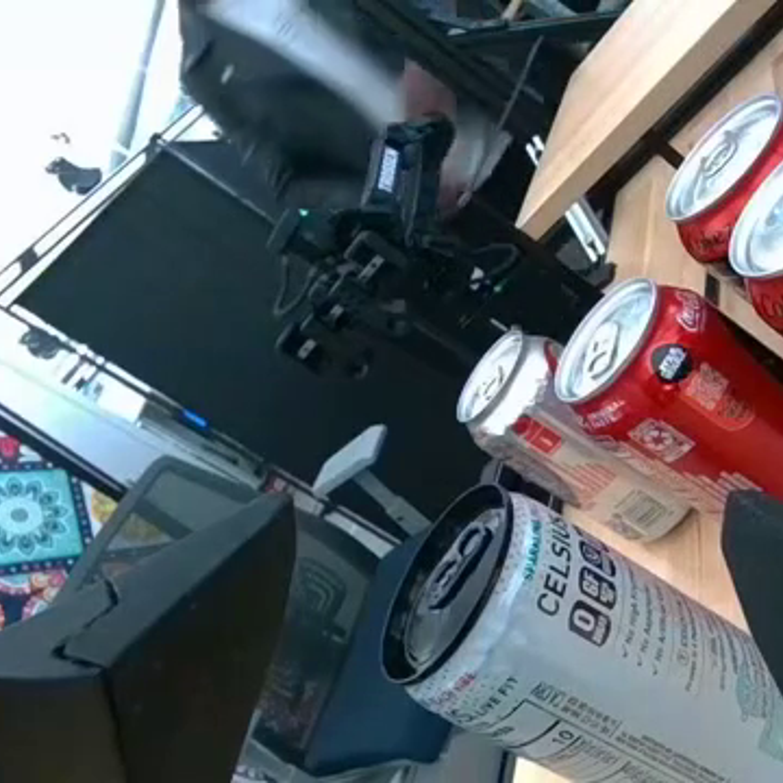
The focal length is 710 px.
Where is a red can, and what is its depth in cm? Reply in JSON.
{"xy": [666, 383], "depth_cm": 23.5}
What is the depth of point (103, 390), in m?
2.491
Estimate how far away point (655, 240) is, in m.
0.581
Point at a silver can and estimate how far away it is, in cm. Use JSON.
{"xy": [523, 425], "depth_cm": 35.2}
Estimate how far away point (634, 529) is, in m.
0.373
